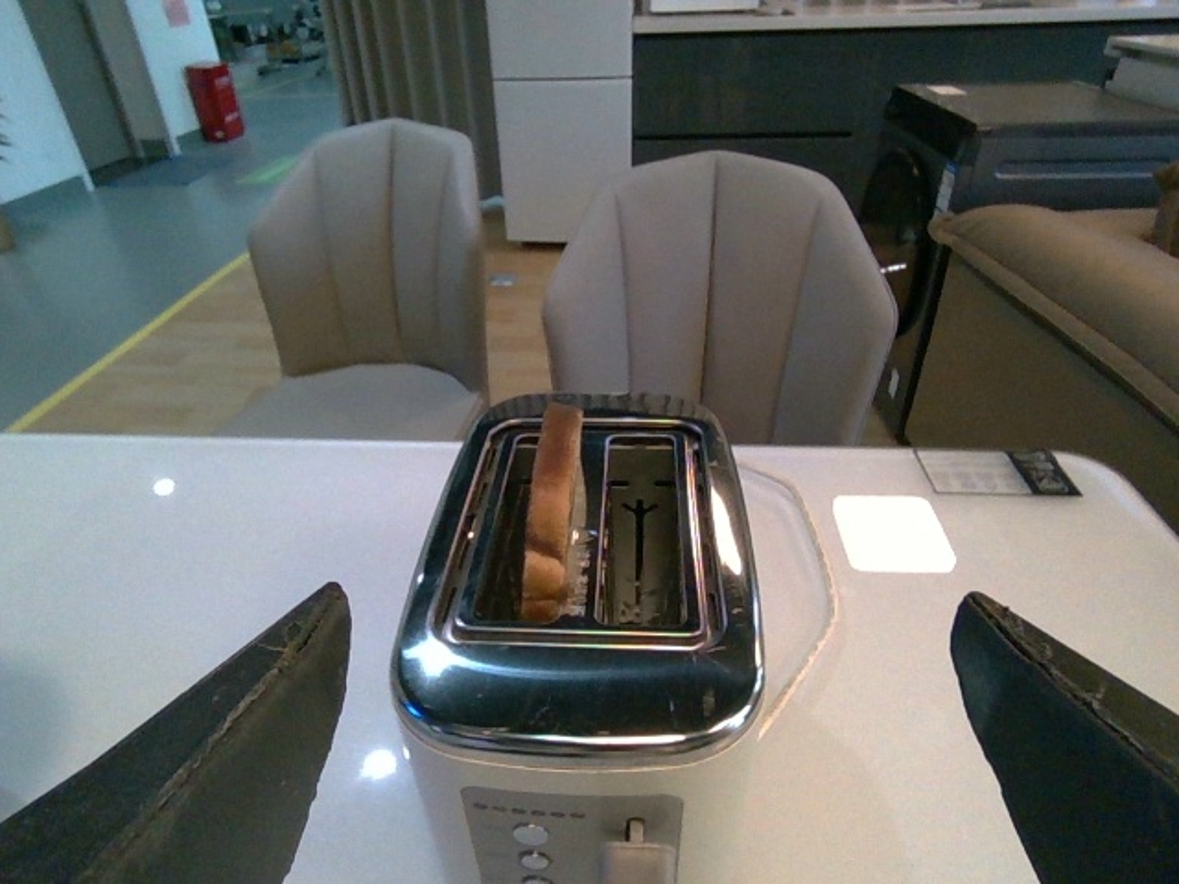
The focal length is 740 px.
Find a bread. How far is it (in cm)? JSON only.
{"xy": [549, 505], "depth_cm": 32.2}
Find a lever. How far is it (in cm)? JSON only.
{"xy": [629, 842], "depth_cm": 28.9}
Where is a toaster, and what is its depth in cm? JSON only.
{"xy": [583, 691], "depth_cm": 27.5}
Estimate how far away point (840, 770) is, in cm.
45.0
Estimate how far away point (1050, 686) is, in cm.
8.0
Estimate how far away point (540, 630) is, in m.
0.299
